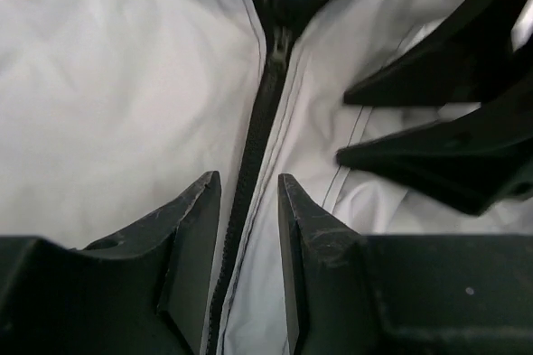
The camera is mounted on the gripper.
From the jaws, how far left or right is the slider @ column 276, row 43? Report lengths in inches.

Right: 0.6 in

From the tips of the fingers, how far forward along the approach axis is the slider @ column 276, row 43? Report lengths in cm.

10.1 cm

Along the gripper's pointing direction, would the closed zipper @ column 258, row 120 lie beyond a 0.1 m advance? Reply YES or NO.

NO

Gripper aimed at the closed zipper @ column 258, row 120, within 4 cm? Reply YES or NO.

YES

